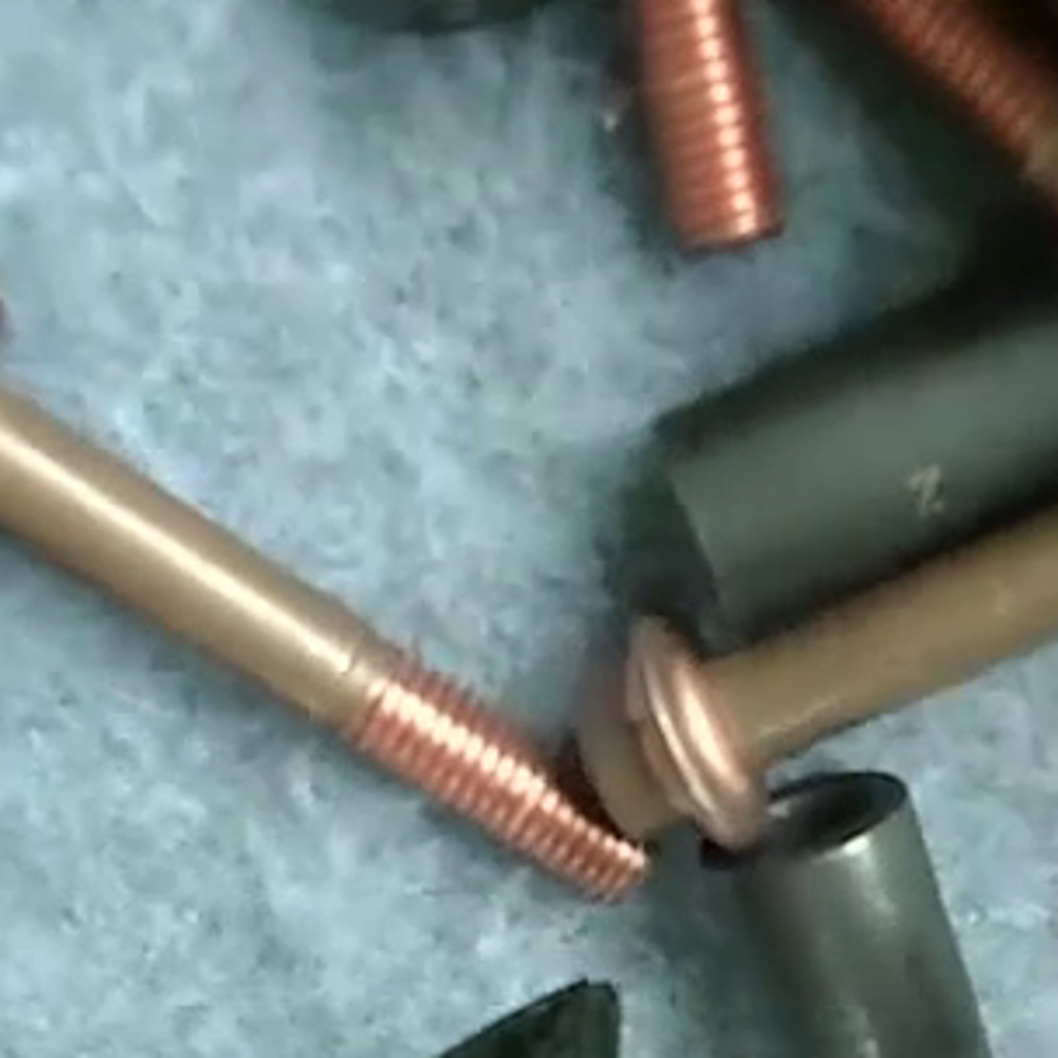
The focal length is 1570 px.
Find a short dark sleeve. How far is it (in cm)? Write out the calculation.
Location: (875, 990)
Endpoints: (786, 1025), (962, 959)
Apparent size = √((962 - 786)² + (1025 - 959)²) = 188 px
Physical size ≈ 1.5 cm
Depth = focal length · physical size / apparent size = 1570 · 1.5 / 188 = 12.5 cm
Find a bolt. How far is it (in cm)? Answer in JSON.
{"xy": [182, 551], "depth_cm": 12.0}
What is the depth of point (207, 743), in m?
0.133
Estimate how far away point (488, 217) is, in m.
0.122
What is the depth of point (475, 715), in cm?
12.7
